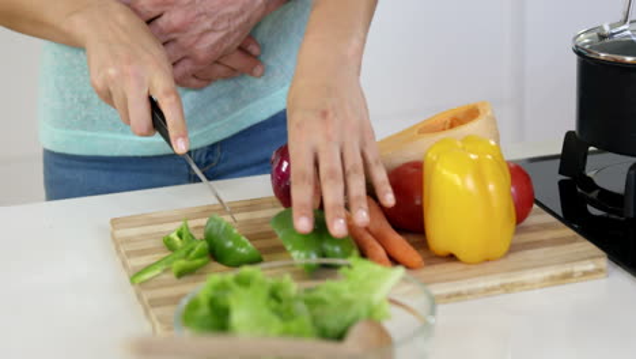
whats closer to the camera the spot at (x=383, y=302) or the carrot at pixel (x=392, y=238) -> spot at (x=383, y=302)
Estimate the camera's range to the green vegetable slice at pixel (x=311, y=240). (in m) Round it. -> 1.29
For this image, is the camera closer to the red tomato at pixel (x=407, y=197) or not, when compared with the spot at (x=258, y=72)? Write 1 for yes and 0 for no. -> 1
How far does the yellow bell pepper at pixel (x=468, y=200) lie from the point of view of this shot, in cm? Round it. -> 130
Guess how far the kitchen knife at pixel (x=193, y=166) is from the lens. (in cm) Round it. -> 135
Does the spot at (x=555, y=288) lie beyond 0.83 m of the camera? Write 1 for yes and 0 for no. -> 1
